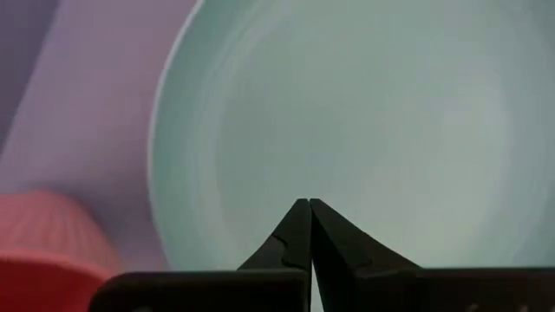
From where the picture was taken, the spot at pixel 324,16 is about 163mm away.
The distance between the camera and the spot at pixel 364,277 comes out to 53mm.
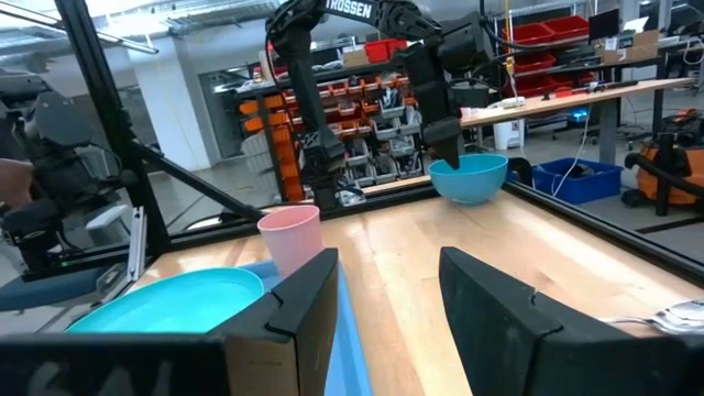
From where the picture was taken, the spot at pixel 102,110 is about 642mm away.
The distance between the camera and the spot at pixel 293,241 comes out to 459mm.
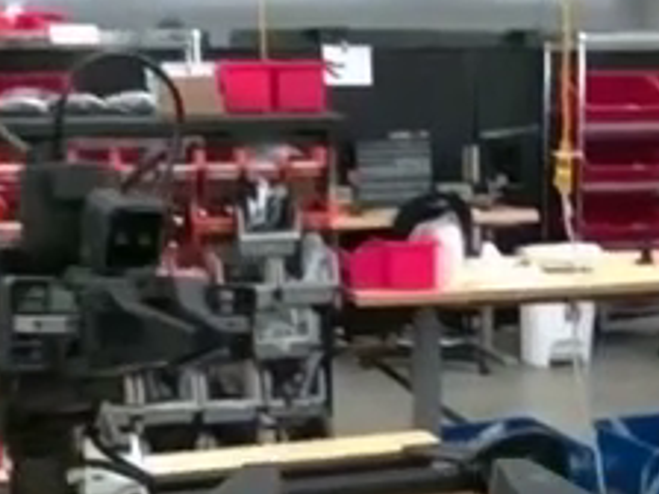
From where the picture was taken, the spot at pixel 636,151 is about 4174mm away.
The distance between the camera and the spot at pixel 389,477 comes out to 816mm.
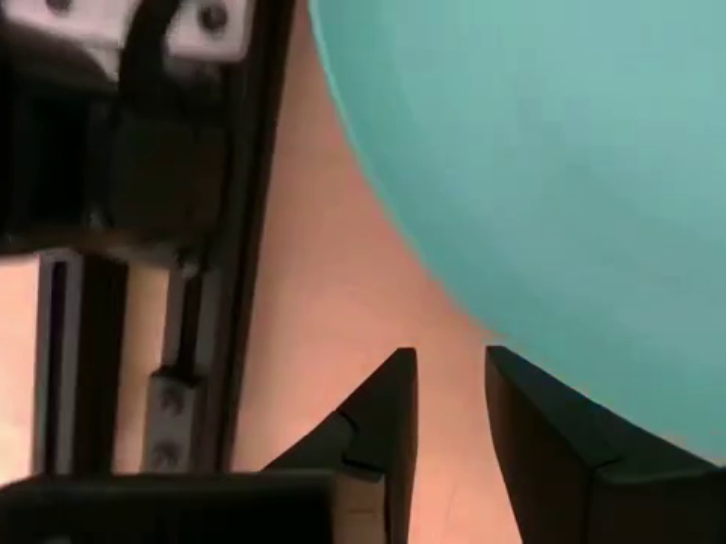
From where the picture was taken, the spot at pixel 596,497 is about 55mm away.
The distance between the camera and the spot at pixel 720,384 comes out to 136mm.
